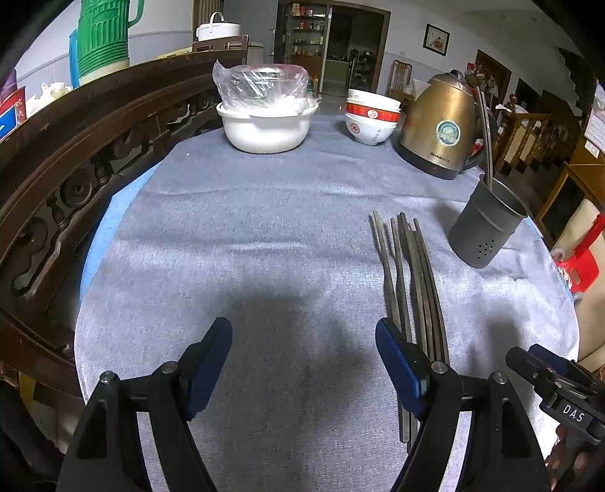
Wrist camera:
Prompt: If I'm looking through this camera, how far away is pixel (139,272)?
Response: roughly 199 millimetres

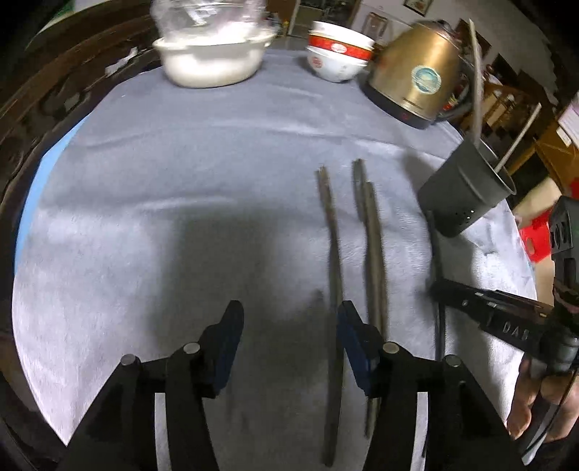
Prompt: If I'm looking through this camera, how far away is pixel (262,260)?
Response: roughly 155 millimetres

